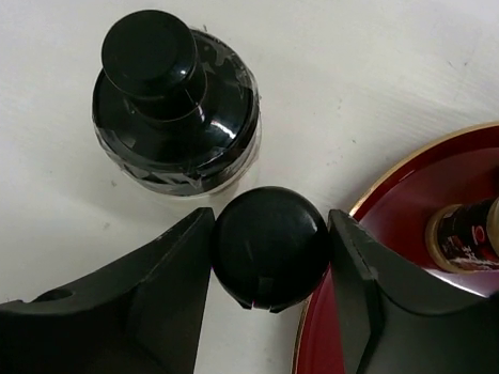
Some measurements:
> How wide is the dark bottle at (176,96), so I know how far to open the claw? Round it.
6 centimeters
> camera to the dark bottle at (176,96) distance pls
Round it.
12 centimeters
